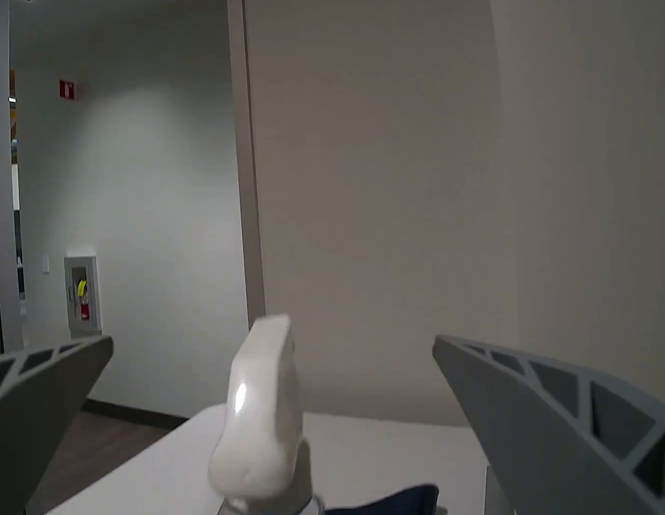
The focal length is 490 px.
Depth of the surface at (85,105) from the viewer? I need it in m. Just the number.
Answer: 2.99
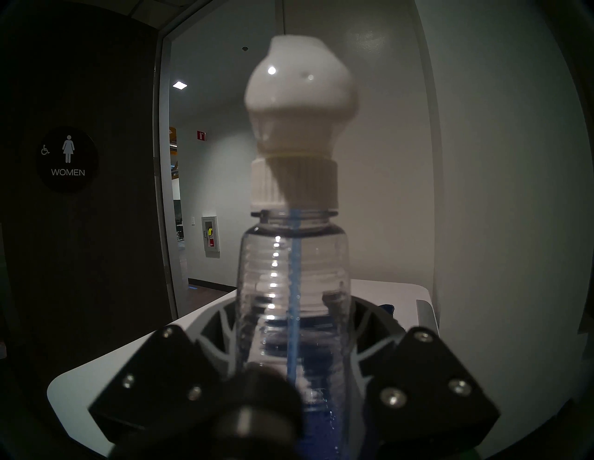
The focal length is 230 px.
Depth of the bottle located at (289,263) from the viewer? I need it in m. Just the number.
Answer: 0.09
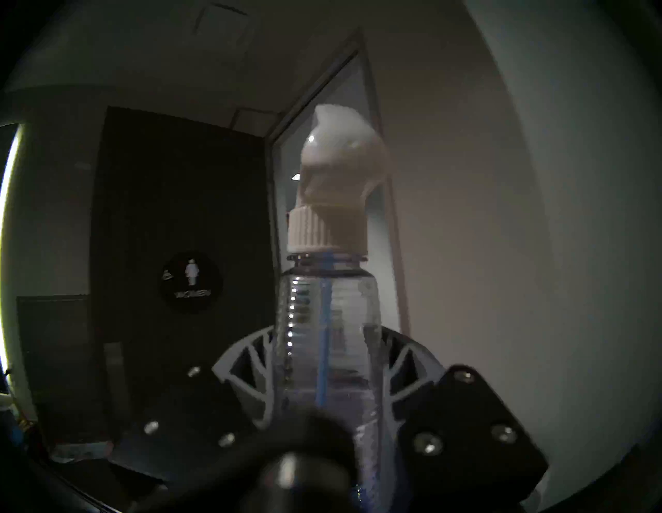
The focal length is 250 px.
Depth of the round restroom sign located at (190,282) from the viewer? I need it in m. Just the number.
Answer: 1.16
